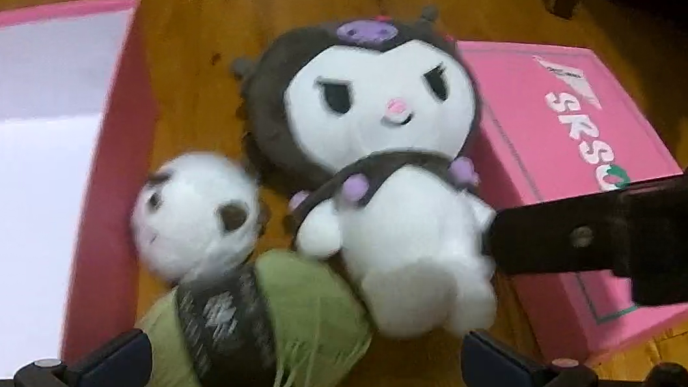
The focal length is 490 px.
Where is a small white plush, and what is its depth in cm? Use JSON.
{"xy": [197, 221], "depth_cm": 25.4}
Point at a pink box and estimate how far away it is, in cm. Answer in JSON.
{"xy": [562, 130], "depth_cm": 34.6}
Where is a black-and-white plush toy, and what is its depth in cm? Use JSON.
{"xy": [360, 116], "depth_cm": 26.2}
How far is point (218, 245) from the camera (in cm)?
26.2
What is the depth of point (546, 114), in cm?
35.5
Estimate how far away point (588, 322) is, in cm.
25.3
